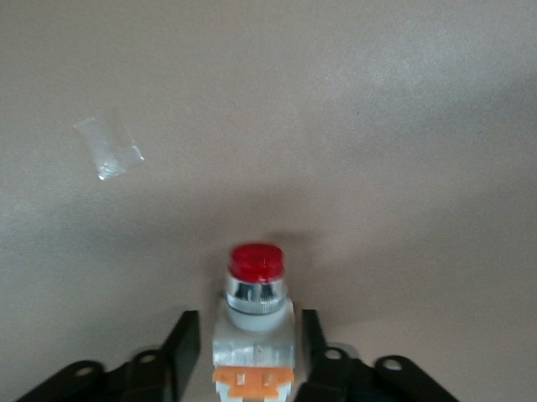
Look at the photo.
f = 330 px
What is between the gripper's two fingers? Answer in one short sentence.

A push button with a red cap is between the two fingers.

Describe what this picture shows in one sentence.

A push button with a red cap and an orange part at its base sits between two black gripper fingers over a plain beige-grey surface, with a small clear plastic packet lying nearby.

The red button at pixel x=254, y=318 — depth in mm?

140 mm

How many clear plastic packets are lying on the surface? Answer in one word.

One

